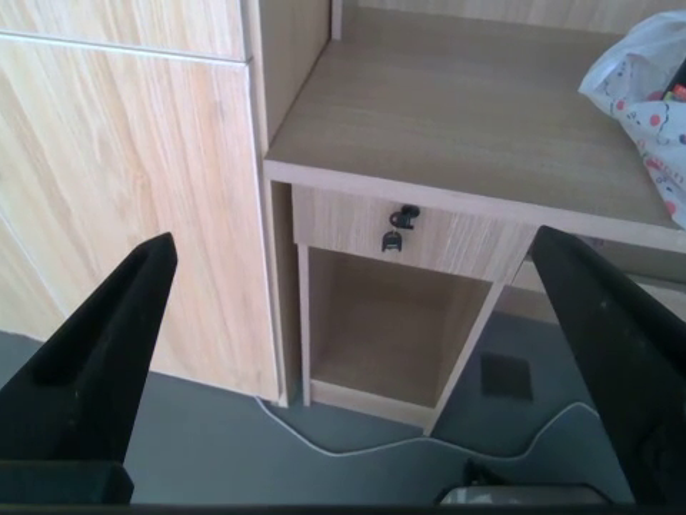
the depth at the surface at [465, 202] (cm)? No need to be exact. 52
Between the surface at [472, 412] and the lock seen at [400, 222], how far is it (cm)? No need to be exact. 70
Please give distance of the surface at [675, 156] from the surface at [465, 202]. Answer in cm. No need to be exact. 21
distance from camera to the lock seen at [400, 222] (cm)? No need to be exact. 56
Which is closest to the camera between the surface at [472, 412] and the surface at [59, 155]? surface at [59, 155]
How far does the camera sit from the surface at [327, 324] (cm)? No need to be exact. 106
